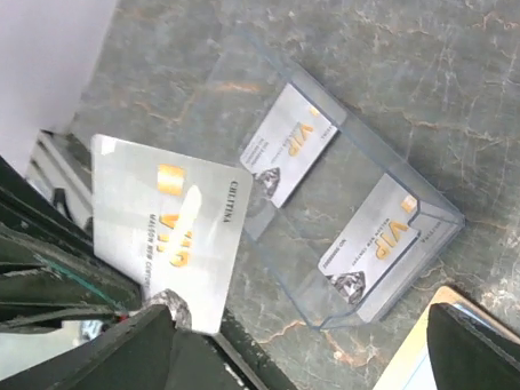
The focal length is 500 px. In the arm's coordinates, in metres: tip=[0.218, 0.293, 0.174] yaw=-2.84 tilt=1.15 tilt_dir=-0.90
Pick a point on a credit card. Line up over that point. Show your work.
Credit card: pixel (169, 197)
Spot straight below the gripper: (487, 316)
Offset right in the image: about -0.047 m
Offset up in the image: about 0.041 m
Image right, in the arm's axes = (cos(yaw), sin(yaw)) = (cos(-2.84), sin(-2.84)) = (-0.955, -0.297)
Image up, in the arm's axes = (-sin(yaw), cos(yaw)) = (0.297, -0.955)
Move = offset right * image right + offset up * image up = -0.047 * (-0.955, -0.297) + 0.041 * (0.297, -0.955) = (0.057, -0.025) m
Target = tip + move = (0.218, 0.293) + (0.057, -0.025) = (0.275, 0.268) m
Length of the move = sqrt(0.057^2 + (-0.025)^2) = 0.062 m
Lined up already (within 0.02 m)? 0.062 >= 0.02, so no
